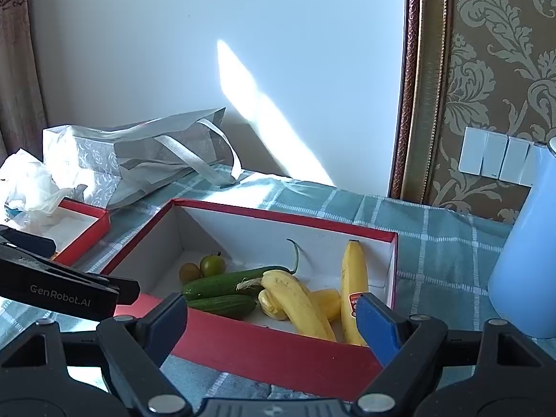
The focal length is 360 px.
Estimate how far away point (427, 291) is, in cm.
44.5
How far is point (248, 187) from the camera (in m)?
0.688
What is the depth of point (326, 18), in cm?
65.6
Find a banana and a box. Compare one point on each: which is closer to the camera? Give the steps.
Banana: at (284, 286), depth ~ 39.1 cm
Box: at (263, 349), depth ~ 30.7 cm
Comparison: 30.7 < 39.1
Closer to the camera: box
